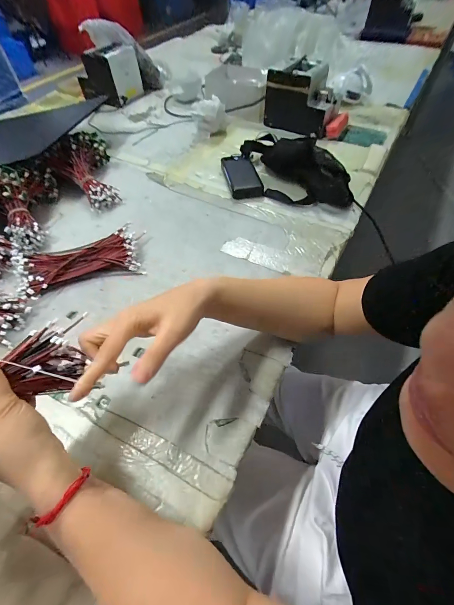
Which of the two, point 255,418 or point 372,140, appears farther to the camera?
point 372,140

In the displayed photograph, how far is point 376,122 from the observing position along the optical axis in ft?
2.979

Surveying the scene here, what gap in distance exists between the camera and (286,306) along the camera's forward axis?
40.3cm

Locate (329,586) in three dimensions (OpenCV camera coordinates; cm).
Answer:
(14.2, 39.4, 40.5)

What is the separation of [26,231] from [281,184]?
1.794 feet

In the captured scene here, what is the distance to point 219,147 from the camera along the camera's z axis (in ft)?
2.746

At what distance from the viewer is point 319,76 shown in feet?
2.780

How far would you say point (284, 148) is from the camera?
2.489 ft

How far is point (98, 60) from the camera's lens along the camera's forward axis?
0.866m

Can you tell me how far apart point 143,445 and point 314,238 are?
18.41 inches

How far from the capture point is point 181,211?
0.631m

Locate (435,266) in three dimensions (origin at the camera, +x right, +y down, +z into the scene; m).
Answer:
(0.222, -0.038, 0.311)

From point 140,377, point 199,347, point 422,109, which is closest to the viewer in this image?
point 140,377

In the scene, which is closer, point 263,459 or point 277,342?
point 277,342

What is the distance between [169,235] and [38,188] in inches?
12.70

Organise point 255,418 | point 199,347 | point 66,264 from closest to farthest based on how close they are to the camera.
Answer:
point 255,418 → point 199,347 → point 66,264

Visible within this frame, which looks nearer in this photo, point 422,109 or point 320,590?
point 320,590

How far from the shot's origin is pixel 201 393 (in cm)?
40.1

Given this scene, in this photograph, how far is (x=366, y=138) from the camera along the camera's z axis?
2.929ft

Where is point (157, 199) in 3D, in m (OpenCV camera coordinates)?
(-0.156, -0.234, 0.661)

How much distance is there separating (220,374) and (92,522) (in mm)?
218

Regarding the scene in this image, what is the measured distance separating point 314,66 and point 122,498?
107.8cm

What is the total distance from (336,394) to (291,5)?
1.946 meters
